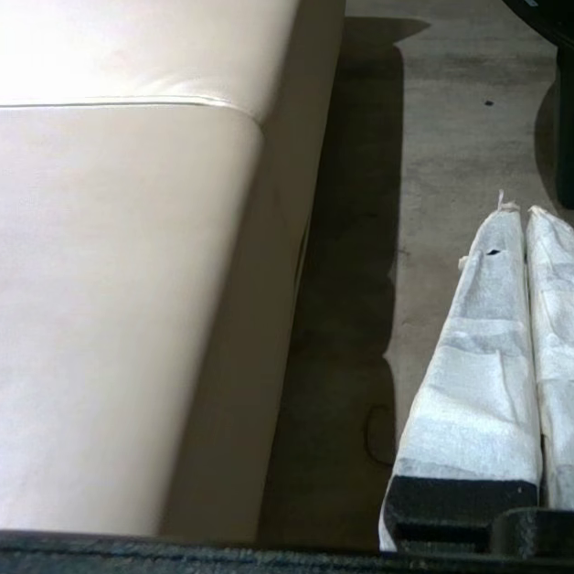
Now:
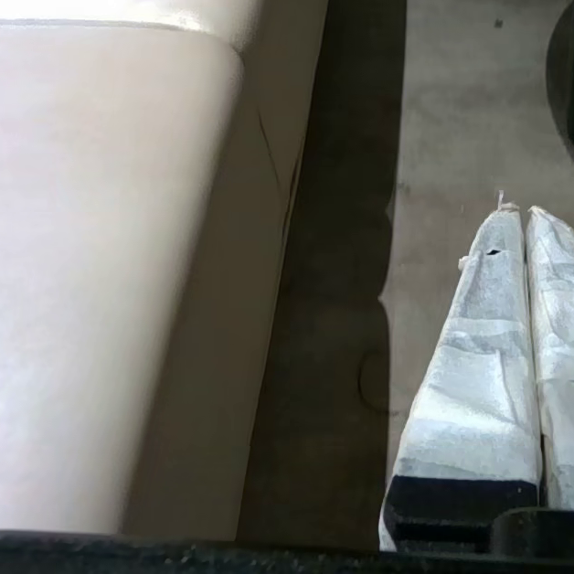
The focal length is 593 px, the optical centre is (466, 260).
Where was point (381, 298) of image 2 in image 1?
[386, 355]
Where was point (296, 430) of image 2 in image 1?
[305, 487]
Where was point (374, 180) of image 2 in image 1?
[376, 246]
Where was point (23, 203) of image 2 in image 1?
[72, 252]
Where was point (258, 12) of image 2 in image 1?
[274, 91]
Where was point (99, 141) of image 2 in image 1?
[138, 199]
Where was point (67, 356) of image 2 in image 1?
[112, 380]
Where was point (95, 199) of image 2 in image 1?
[136, 247]
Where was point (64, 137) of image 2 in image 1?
[108, 197]
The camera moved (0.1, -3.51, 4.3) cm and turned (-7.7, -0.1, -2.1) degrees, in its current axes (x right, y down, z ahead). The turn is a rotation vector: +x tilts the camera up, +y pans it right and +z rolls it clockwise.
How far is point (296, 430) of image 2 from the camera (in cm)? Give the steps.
Same point in image 1: (305, 487)
Lens distortion: small
Without the rotation = (305, 487) rotated by (7.7, 0.1, 2.1) degrees = (306, 394)
Disparity in y = 394 - 430 = -36 px
Pixels from centre = 394 - 260 = 134 px
Depth = (focal length * move down - pixels from centre * move ahead) / disparity = (593 * (-3.51) - 134 * 4.3) / (-36) = (-2081.43 - 576.2) / (-36) = -2657.63 / (-36) = 73.8 cm
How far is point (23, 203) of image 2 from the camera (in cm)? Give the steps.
Same point in image 1: (72, 252)
Lens distortion: small
Without the rotation = (72, 252) rotated by (7.7, 0.1, 2.1) degrees = (71, 157)
Disparity in x = 71 - 23 = 48 px
Pixels from centre = 71 - 466 = -395 px
Depth = (focal length * move right - pixels from centre * move ahead) / disparity = (593 * 0.1 - (-395) * 4.3) / 48 = (59.3 - (-1698.5)) / 48 = 1757.8 / 48 = 36.6 cm
